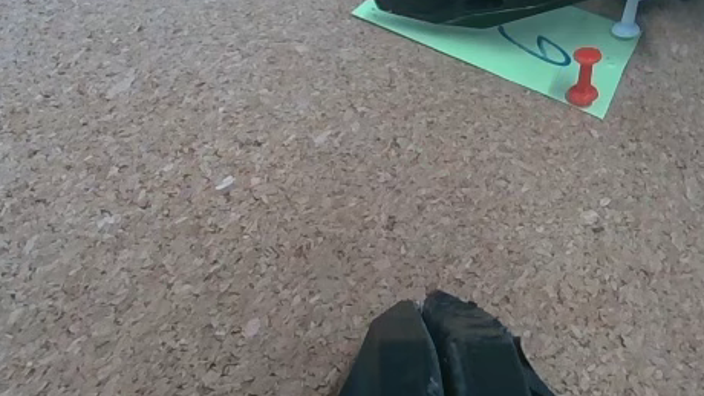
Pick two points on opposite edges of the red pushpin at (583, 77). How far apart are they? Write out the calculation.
True size ≈ 1.4 cm
Opposite edges: (581, 106), (586, 48)
Apparent size = √((586 − 581)² + (106 − 48)²) = 58 px
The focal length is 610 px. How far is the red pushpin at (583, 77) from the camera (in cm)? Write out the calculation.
Distance from the camera = focal length × true size / apparent size = 610 × 1.4 / 58 = 14.7 cm
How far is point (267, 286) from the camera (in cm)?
11.0
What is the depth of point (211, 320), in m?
0.10
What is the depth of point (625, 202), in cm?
13.5
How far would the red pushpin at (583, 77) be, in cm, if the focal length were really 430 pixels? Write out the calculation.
Distance from the camera = focal length × true size / apparent size = 430 × 1.4 / 58 = 10.4 cm
